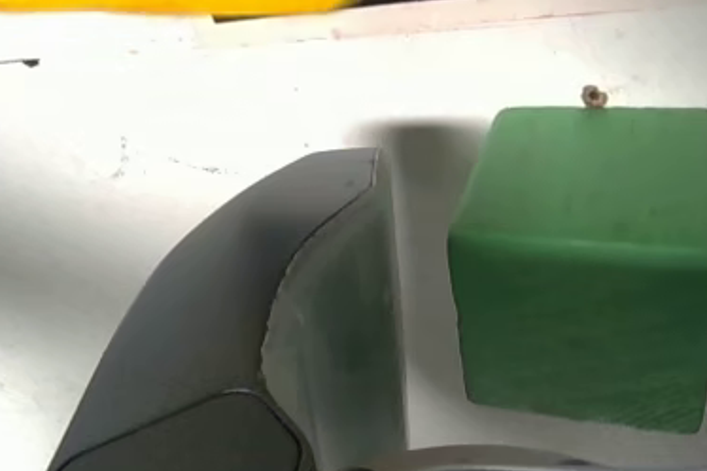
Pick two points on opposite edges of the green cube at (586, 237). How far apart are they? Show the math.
Physical span ≈ 5.4 cm
Endpoints: (586, 110), (586, 418)
Span in pixels = 418 − 110 = 308 px
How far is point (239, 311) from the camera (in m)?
0.09
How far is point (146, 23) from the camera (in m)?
0.15
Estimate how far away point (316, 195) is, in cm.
10.5
